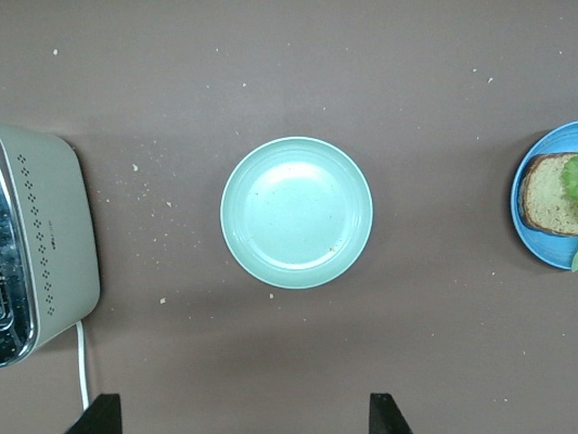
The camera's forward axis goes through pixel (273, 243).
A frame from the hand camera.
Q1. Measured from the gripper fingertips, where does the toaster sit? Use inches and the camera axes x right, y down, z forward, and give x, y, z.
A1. (-9.4, -3.7, 8.8)

